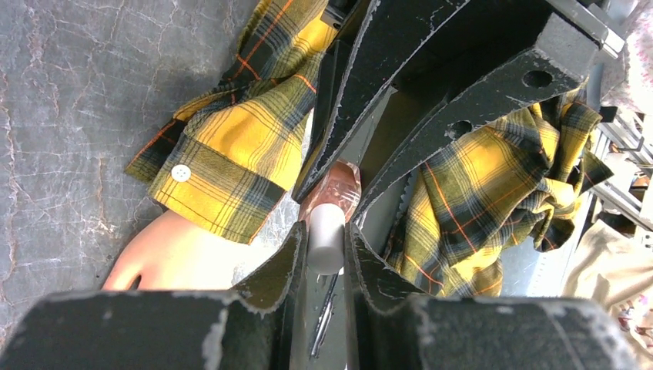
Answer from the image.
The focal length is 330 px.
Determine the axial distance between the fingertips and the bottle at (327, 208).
0.6 centimeters
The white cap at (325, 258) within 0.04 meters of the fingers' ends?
Yes
